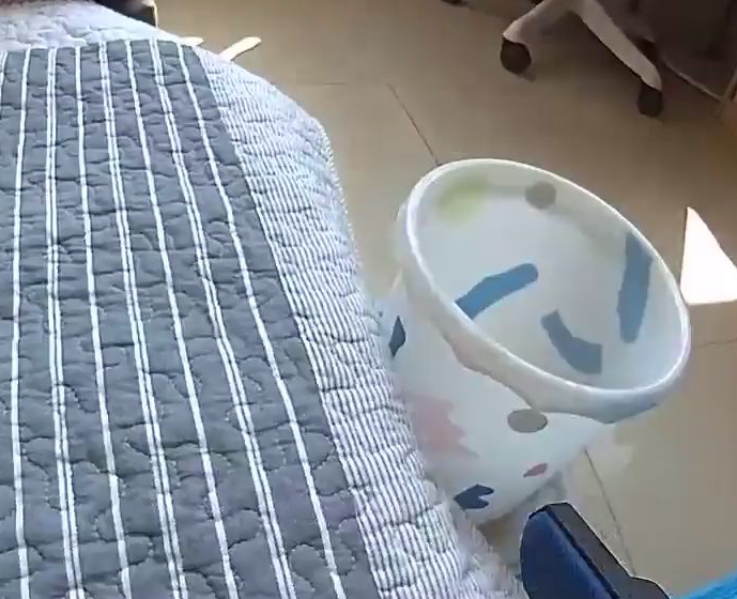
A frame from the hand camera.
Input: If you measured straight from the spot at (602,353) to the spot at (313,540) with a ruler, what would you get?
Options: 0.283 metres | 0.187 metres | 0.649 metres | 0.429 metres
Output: 0.283 metres
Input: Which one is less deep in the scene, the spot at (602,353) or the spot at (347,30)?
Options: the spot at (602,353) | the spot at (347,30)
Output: the spot at (602,353)
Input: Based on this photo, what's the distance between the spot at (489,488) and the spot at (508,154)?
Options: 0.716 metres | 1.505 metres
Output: 0.716 metres
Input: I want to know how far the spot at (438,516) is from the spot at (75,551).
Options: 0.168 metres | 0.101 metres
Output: 0.168 metres
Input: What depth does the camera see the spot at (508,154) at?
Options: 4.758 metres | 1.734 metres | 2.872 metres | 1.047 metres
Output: 1.047 metres
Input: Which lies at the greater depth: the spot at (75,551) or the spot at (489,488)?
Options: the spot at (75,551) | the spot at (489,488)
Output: the spot at (489,488)
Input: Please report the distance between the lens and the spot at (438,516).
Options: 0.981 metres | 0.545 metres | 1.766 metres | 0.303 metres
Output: 0.303 metres
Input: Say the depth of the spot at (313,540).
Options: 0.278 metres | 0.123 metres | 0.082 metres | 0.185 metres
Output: 0.278 metres
